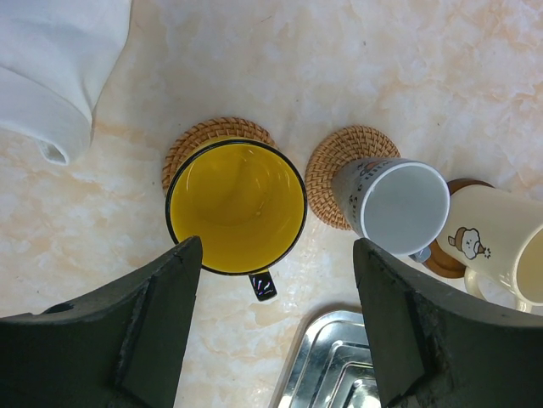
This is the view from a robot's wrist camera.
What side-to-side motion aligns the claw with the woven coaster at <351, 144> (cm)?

6.8 centimetres right.

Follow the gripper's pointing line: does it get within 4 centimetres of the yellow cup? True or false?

False.

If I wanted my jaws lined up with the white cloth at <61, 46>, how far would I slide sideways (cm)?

15.1 centimetres left.

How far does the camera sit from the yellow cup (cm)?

29.0 centimetres.

